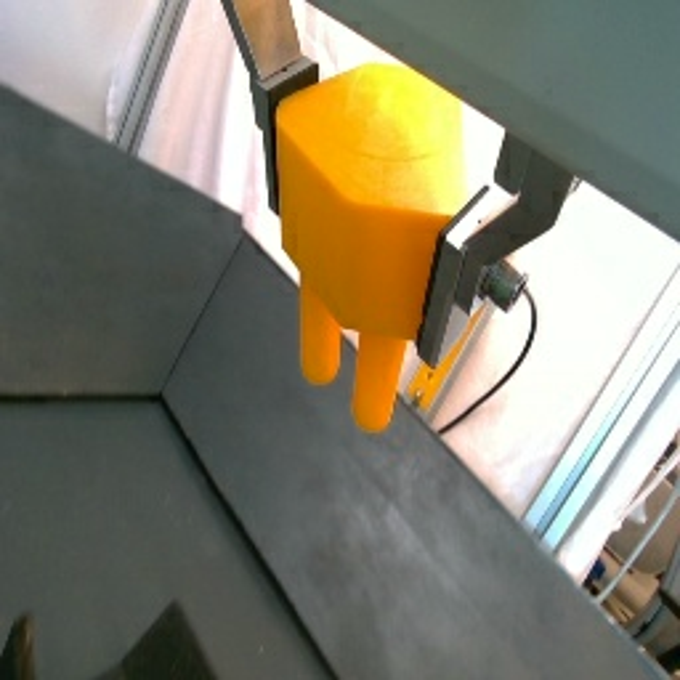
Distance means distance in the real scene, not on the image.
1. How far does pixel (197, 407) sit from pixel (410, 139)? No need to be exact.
About 392 mm
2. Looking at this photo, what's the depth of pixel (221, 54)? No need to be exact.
About 805 mm
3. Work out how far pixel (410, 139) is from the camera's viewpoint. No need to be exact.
About 129 mm
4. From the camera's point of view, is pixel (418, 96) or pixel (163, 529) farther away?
Pixel (163, 529)
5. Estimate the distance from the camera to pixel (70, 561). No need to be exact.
About 287 mm
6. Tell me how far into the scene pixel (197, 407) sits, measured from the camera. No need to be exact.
About 465 mm
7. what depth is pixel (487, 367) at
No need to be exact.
About 530 mm
